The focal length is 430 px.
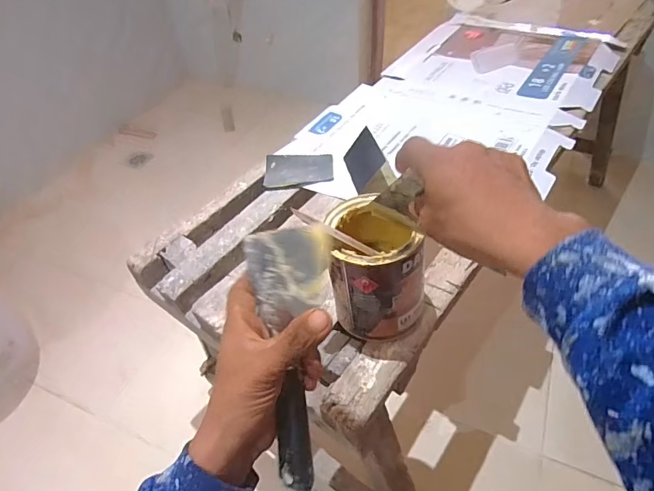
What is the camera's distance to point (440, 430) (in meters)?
0.938

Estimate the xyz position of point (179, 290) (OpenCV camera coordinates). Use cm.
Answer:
(-20.8, 6.4, 60.4)

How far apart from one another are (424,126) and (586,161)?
994mm

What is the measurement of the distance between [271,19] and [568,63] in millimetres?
1421

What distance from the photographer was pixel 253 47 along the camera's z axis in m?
2.062

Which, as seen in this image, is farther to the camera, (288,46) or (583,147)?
(288,46)

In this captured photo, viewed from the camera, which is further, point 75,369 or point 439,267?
point 75,369

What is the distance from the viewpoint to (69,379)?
1.094m

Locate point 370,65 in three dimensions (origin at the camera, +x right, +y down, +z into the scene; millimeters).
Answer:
(194, -812, 1926)

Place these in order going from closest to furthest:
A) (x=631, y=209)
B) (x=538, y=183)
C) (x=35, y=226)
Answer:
(x=538, y=183) → (x=631, y=209) → (x=35, y=226)

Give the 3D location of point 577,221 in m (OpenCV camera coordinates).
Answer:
(0.145, -0.014, 0.248)

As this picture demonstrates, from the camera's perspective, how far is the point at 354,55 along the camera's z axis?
1.887 meters

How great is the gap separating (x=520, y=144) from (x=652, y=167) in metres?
1.119

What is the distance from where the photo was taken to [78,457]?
1.053 metres

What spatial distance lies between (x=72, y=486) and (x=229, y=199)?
0.895m

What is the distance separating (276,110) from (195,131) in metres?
0.393

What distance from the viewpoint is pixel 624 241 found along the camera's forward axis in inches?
51.74

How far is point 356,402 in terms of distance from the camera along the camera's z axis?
45.3cm

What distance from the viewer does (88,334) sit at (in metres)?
1.155

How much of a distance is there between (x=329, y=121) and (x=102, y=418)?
2.972ft

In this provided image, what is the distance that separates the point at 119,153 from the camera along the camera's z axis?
1.861 meters

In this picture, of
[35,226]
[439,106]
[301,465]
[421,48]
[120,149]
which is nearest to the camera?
[301,465]

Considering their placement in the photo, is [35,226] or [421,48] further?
[35,226]
